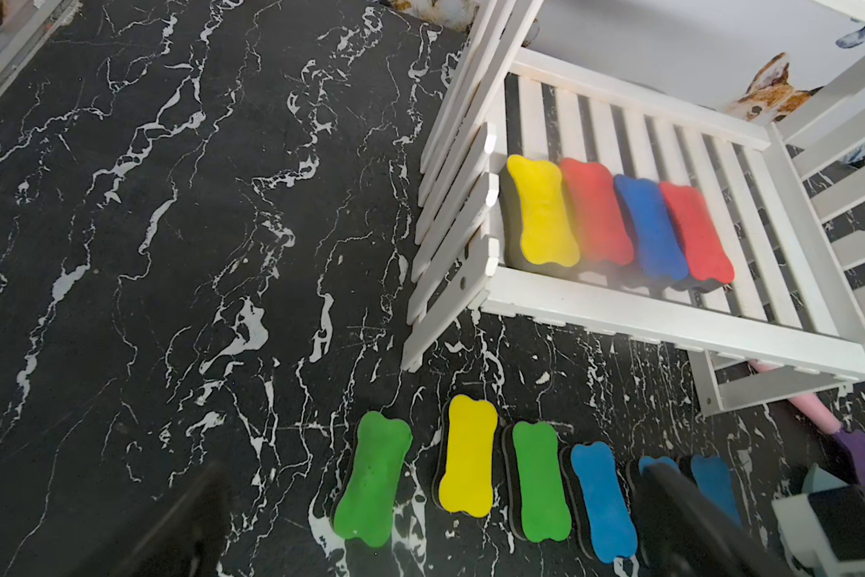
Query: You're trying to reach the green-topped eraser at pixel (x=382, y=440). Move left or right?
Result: The green-topped eraser at pixel (x=382, y=440)? left.
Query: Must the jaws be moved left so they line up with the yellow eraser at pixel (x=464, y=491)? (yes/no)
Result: no
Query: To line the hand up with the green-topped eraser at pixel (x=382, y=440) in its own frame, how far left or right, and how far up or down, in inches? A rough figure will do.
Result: Go 1 inch left and 6 inches down.
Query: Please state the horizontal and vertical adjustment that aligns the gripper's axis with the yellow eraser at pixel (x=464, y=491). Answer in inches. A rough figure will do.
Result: To center the yellow eraser at pixel (x=464, y=491) on the tool axis, the gripper moves 1 inch right and 7 inches down.
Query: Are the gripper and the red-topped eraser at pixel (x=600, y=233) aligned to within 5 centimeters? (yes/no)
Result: no
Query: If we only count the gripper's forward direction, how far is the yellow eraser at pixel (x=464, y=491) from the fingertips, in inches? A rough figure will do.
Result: 5 inches ahead.
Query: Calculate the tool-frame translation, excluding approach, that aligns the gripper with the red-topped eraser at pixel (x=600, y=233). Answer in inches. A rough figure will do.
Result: It's 4 inches right and 1 inch down in the gripper's frame.
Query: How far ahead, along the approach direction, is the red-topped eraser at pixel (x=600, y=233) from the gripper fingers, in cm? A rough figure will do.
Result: 17 centimeters in the pointing direction.
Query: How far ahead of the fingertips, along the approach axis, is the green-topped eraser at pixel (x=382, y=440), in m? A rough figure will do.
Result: 0.14 meters in the pointing direction.
